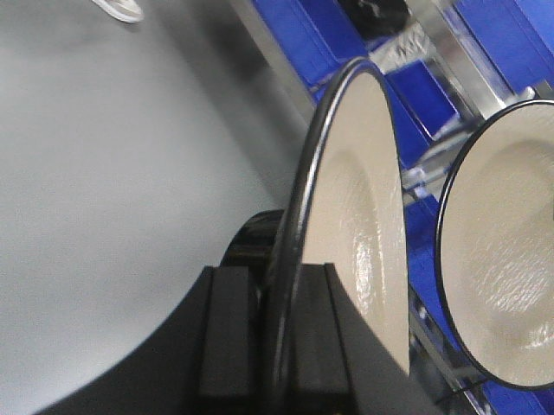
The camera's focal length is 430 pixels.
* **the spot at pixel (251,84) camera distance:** 2.05 m
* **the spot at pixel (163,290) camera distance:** 1.25 m
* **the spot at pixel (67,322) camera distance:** 1.05 m
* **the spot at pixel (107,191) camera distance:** 1.27 m
